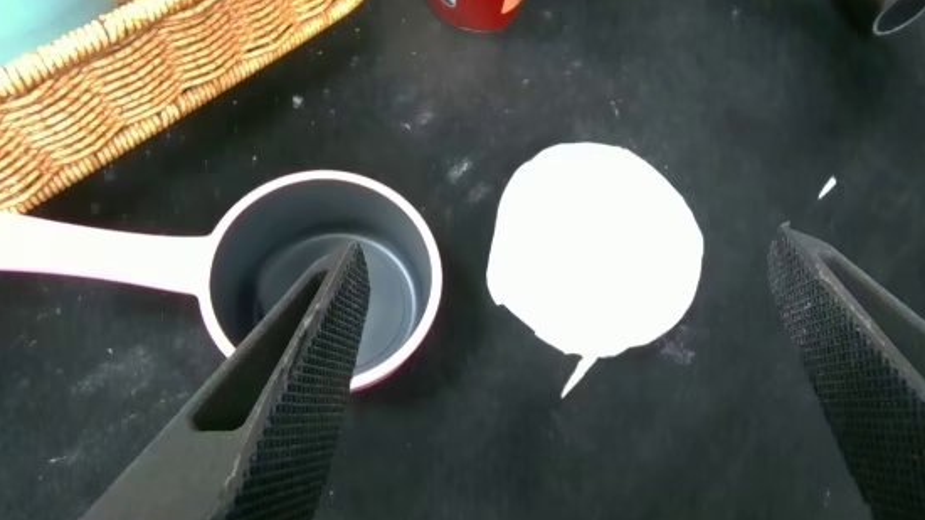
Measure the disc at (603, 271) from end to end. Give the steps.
True span ≈ 10.3 cm
Edges: (524, 162), (653, 339)
Apparent span = √((653 - 524)² + (339 - 162)²) = 219 px
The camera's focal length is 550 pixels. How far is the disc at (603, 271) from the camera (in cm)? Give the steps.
Distance = focal length · true span / apparent span = 550 · 10.3 / 219 = 25.9 cm
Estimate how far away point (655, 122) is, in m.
0.329
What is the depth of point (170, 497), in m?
0.062
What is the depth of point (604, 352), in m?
0.273
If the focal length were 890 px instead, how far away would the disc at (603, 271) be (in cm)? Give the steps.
Distance = focal length · true span / apparent span = 890 · 10.3 / 219 = 41.9 cm
